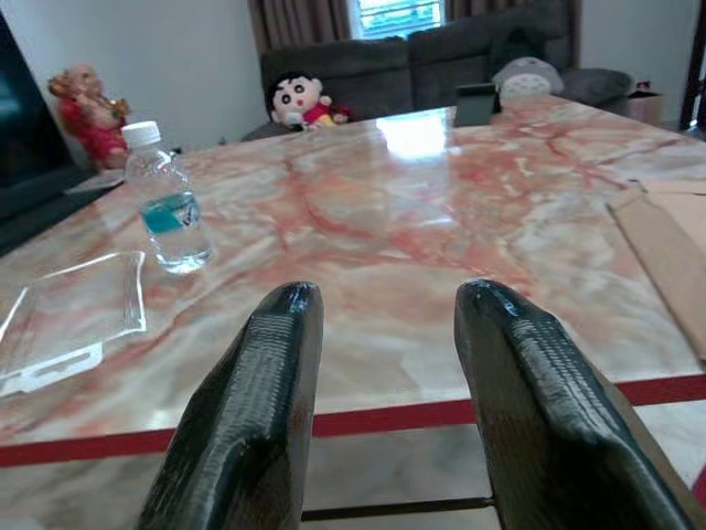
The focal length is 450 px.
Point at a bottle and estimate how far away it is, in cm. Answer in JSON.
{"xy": [170, 212], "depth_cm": 40.1}
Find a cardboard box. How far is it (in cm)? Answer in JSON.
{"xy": [660, 215], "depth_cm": 34.0}
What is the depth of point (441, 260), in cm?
37.0
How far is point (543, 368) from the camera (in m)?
0.06
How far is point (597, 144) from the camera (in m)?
0.58
